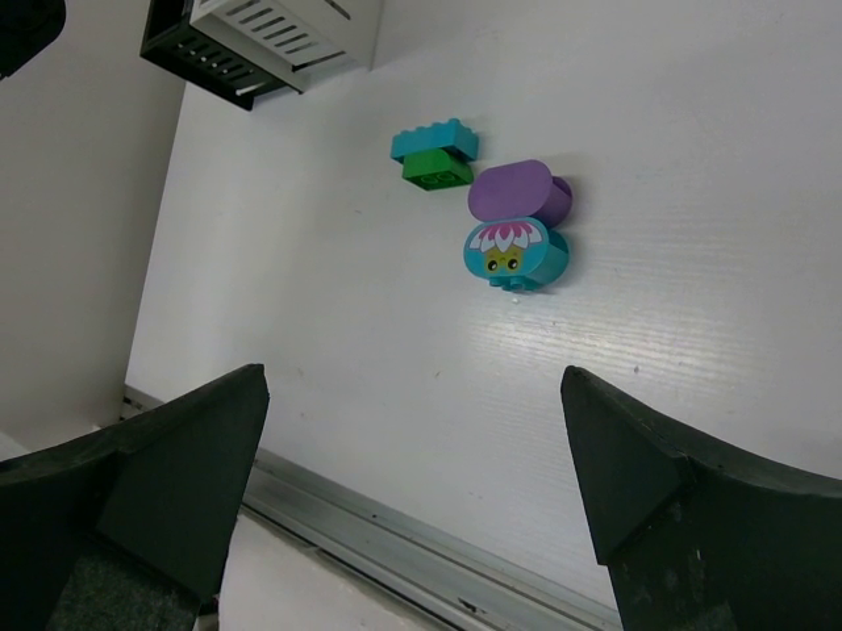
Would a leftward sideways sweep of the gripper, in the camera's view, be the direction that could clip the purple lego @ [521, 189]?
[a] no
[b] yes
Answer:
[a] no
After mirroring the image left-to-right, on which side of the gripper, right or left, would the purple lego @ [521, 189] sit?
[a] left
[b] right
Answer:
[a] left
